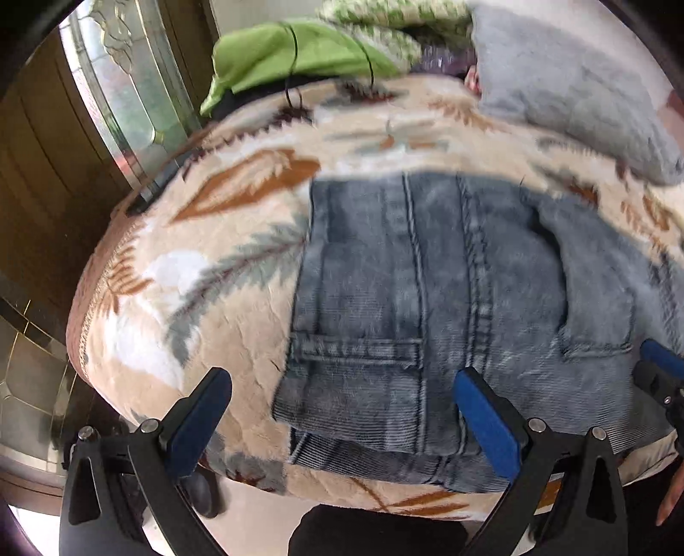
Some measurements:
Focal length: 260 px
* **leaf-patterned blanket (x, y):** (213,213)
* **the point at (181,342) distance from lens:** 15.7cm
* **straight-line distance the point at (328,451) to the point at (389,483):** 4.6cm
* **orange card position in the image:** orange card not visible
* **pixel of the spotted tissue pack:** not in frame
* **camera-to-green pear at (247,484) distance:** can't see any green pear
